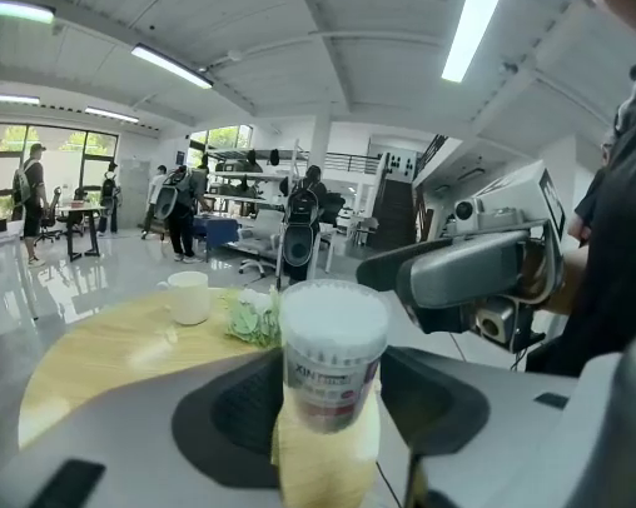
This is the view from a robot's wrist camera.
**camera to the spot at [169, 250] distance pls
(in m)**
2.839m.

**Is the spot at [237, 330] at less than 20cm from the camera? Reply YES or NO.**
NO.

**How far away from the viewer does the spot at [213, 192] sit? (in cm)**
343.4cm.

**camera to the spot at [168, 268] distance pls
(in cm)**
220.8cm.

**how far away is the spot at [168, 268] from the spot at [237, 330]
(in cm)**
267.1cm.

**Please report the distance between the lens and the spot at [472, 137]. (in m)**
2.164m.

